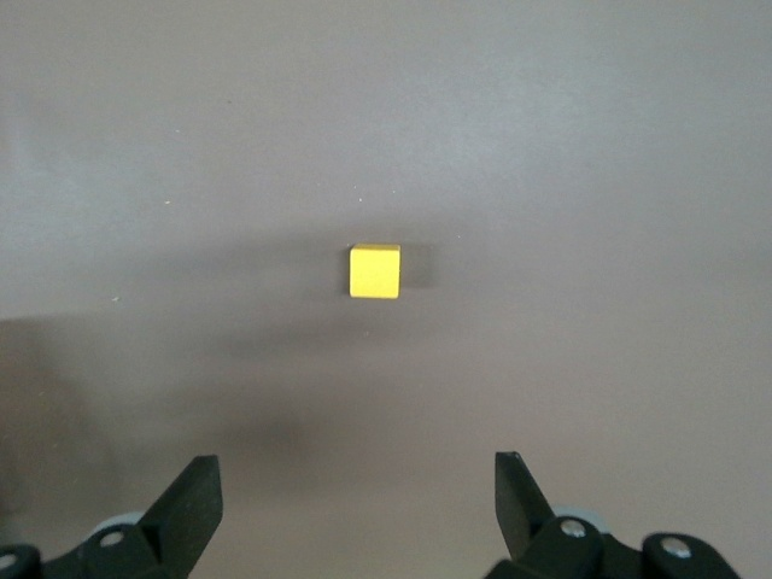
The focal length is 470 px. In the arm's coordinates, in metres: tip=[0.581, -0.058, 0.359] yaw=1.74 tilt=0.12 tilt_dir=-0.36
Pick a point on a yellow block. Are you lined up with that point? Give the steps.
Yellow block: pixel (374, 262)
Where the gripper would land: (394, 281)
Offset right in the picture ≈ -0.019 m
Offset up in the picture ≈ 0.019 m
Picture right, in the arm's axes = (cos(yaw), sin(yaw)) = (cos(1.74), sin(1.74)) = (-0.168, 0.986)
Picture up, in the arm's axes = (-sin(yaw), cos(yaw)) = (-0.986, -0.168)
Move = offset right · picture right + offset up · picture up = -0.019 · (-0.168, 0.986) + 0.019 · (-0.986, -0.168) = (-0.016, -0.022) m
Goal = tip + move = (0.581, -0.058) + (-0.016, -0.022) = (0.565, -0.080) m
Length of the move = √((-0.016)² + (-0.022)²) = 0.027 m
Lined up (within 0.02 m)? 0.027 ≥ 0.02, so no
